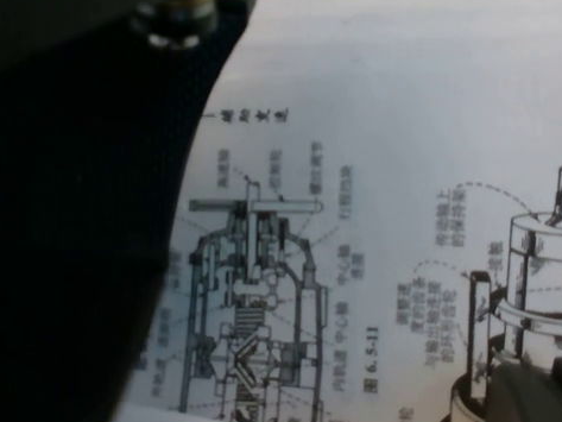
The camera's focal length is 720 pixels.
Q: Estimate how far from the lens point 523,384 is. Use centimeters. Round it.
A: 10 centimeters
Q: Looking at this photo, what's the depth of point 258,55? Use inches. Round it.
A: 7 inches
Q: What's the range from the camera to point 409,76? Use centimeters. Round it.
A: 17 centimeters
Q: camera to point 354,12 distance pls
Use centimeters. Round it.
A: 18 centimeters
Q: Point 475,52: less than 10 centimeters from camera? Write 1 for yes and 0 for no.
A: 0
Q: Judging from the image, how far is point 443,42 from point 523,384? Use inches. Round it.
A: 4 inches
